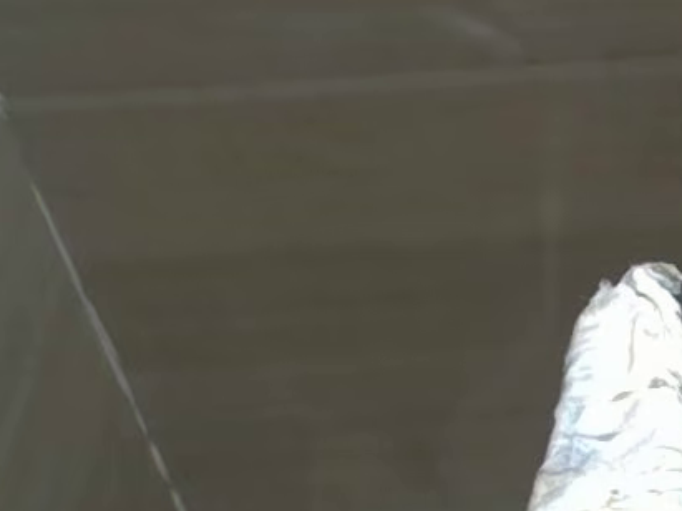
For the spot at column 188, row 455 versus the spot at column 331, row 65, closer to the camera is the spot at column 331, row 65.
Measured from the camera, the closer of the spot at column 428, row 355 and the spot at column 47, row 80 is the spot at column 47, row 80.
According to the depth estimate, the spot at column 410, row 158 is 47.7 centimetres from the camera.
